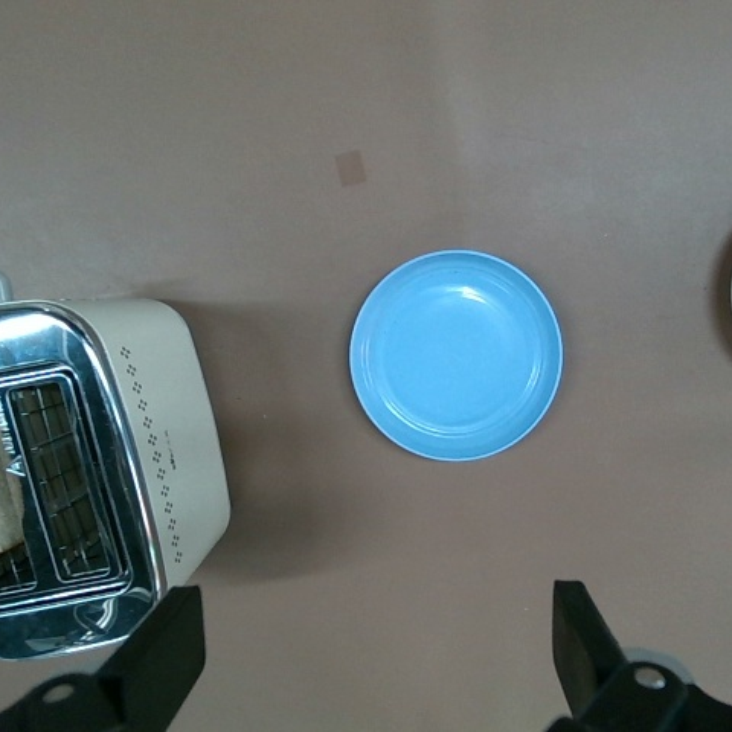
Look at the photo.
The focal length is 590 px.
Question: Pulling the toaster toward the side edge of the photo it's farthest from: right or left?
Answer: right

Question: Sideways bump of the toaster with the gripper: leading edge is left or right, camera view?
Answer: left

